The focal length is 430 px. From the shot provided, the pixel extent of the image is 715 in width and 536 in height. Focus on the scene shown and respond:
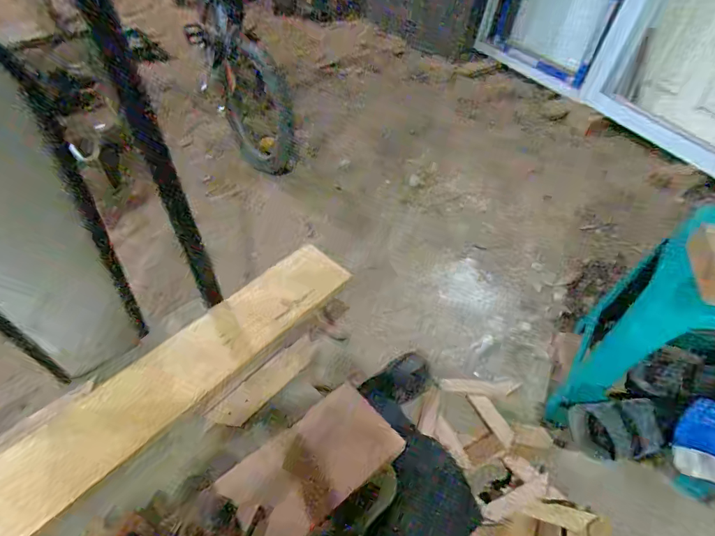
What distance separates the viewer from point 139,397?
579 mm

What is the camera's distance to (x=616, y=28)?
1697 mm

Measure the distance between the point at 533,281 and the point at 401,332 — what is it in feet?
1.45

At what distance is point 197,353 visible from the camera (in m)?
0.62

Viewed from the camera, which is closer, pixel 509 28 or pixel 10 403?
pixel 10 403

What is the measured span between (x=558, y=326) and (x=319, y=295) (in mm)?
803

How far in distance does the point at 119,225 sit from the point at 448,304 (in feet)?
3.04

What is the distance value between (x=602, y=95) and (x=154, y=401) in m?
2.04

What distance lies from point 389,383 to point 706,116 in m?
1.56

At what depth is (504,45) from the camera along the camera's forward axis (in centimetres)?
201.6

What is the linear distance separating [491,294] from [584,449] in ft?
1.64

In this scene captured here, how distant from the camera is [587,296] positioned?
3.986 feet

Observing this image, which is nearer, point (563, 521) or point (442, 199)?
point (563, 521)

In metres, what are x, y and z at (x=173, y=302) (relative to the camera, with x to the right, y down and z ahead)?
(-0.283, 0.053, 0.655)

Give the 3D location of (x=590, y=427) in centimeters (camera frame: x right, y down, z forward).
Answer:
(47.8, 32.8, 87.3)

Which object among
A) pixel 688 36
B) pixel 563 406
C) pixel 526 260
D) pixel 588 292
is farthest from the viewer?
pixel 688 36

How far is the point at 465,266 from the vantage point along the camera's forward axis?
1311 mm

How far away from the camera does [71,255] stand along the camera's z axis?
1.839 ft

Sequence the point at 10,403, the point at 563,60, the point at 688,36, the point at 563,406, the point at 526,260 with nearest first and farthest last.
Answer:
the point at 10,403, the point at 563,406, the point at 526,260, the point at 688,36, the point at 563,60

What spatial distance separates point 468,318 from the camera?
120.7 cm

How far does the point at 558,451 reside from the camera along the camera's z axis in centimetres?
90.8

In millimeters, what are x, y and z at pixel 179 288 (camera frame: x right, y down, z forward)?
(-276, 32, 661)
